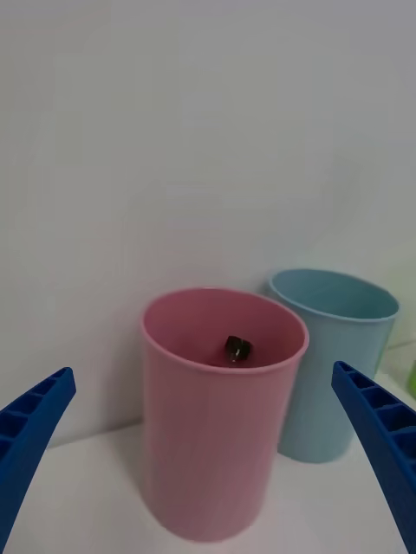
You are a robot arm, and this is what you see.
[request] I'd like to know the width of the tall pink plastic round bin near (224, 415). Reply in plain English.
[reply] Width-wise, the tall pink plastic round bin near (224, 415) comes in at 140 millimetres.
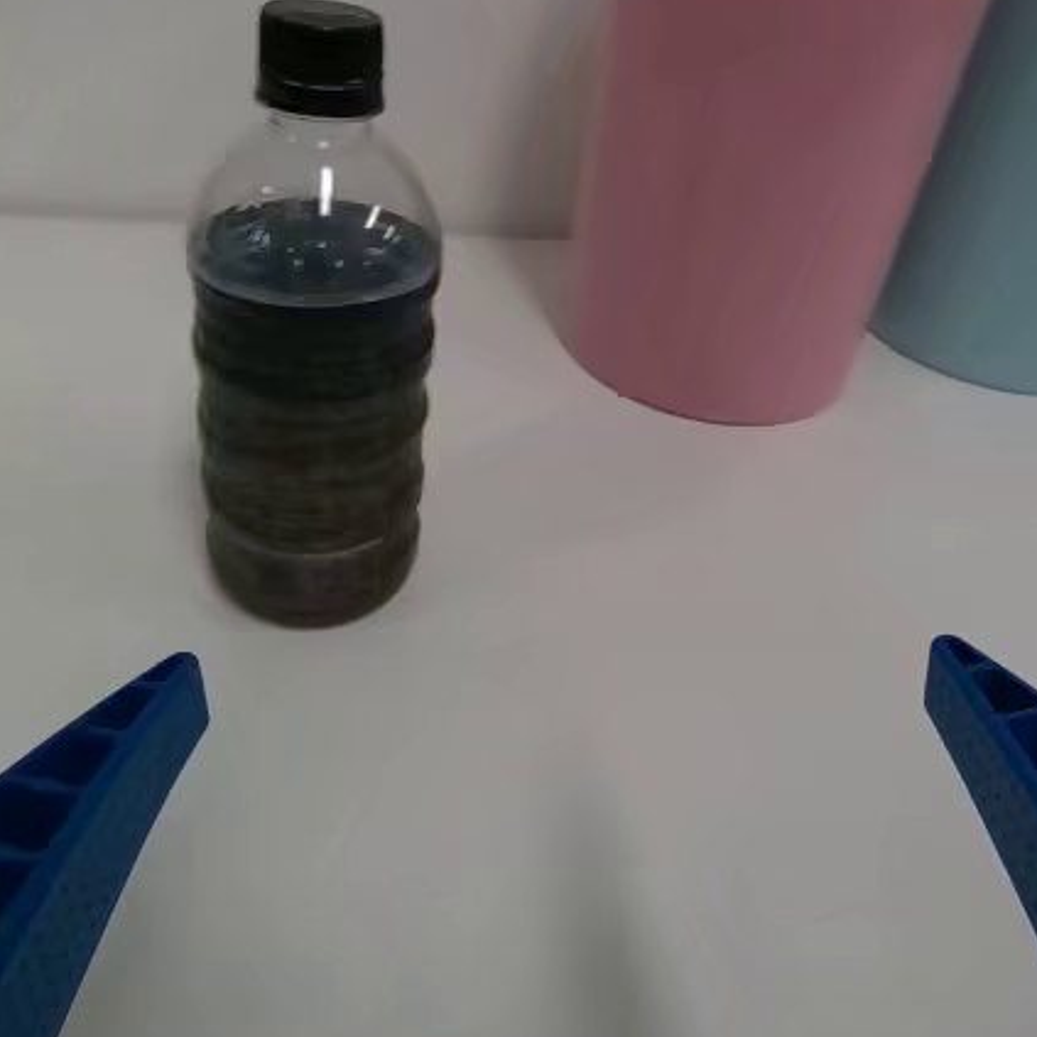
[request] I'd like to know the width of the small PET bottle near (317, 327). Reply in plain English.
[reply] Width-wise, the small PET bottle near (317, 327) comes in at 64 millimetres.
